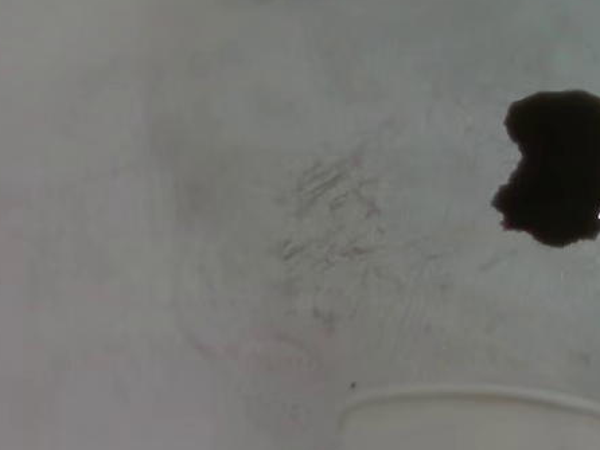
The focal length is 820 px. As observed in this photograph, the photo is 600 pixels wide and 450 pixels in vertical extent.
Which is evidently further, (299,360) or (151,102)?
(151,102)

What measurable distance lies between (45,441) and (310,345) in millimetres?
99

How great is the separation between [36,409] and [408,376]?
0.436 ft

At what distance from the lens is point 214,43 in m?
0.375

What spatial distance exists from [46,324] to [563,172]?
0.198 m

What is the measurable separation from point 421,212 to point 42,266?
151 mm

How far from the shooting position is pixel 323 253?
0.982ft

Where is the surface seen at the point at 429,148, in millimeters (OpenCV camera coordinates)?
(49, -29, 315)

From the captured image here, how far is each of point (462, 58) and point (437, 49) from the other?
0.038ft

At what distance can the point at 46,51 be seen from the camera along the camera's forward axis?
39.9 centimetres

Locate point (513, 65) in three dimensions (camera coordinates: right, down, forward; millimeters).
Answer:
(83, -62, 328)

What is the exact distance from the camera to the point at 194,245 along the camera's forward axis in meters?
0.315

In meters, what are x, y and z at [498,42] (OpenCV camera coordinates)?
(0.079, -0.073, 0.337)

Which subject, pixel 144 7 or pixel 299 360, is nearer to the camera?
pixel 299 360

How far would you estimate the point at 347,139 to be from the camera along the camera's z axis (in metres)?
0.327

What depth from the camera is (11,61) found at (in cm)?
40.1

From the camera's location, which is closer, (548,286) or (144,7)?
(548,286)

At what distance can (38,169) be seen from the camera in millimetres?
357

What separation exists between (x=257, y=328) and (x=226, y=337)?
0.038 ft

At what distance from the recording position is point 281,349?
0.281 metres

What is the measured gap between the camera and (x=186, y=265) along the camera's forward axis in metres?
0.310
